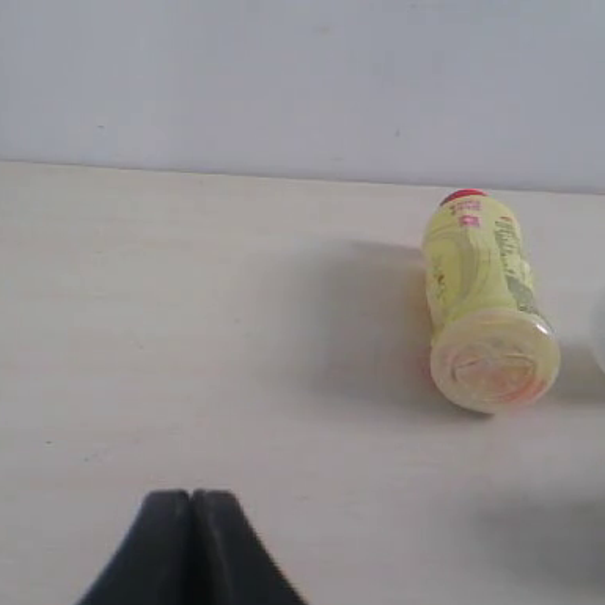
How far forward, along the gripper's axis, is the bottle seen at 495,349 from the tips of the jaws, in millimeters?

254

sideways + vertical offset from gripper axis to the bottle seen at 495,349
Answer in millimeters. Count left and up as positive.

[-148, -65]

